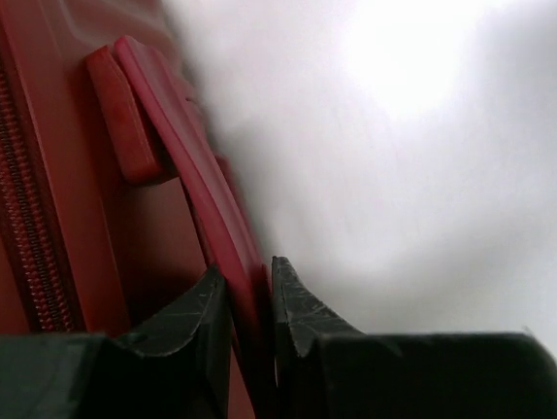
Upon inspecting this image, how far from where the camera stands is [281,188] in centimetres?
19.8

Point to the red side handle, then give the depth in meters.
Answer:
(184, 149), 0.116 meters

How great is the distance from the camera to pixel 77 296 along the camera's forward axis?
0.333 feet

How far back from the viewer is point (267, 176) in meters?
0.200

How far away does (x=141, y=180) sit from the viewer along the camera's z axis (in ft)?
0.407

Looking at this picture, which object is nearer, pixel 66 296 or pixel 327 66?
pixel 66 296

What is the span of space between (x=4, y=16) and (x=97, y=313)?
0.085m

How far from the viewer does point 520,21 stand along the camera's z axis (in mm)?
150

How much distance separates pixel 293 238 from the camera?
7.83 inches

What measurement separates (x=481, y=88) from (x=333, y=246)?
9.4cm

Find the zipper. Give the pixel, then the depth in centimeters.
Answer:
(5,178), 9.8 centimeters

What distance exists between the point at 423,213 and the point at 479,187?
2.5 cm

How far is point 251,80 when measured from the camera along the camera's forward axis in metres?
0.197

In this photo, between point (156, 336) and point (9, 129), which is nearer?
point (156, 336)

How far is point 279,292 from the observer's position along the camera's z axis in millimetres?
103

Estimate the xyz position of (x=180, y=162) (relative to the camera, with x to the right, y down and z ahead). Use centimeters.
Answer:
(-3.0, -1.4, 11.6)

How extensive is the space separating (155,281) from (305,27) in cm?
13.5

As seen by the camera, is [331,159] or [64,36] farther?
[331,159]

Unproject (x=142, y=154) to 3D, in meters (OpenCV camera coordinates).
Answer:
(-0.043, -0.018, 0.120)
